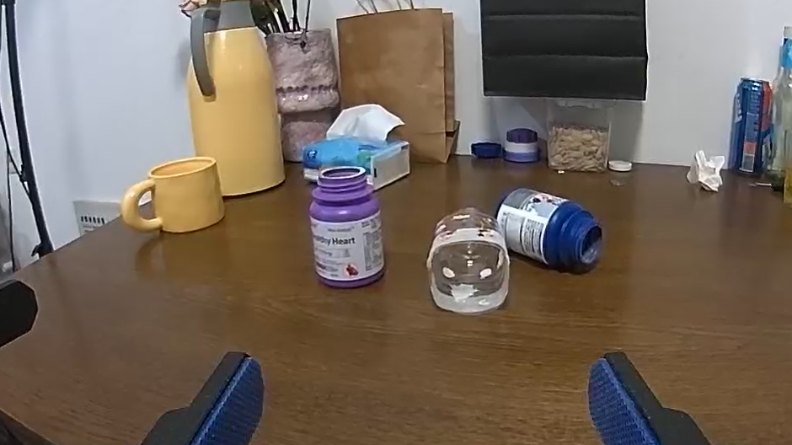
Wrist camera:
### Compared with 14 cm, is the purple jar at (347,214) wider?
no

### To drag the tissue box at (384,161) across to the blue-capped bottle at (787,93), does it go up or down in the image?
up

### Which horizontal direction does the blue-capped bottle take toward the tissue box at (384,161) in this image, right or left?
left

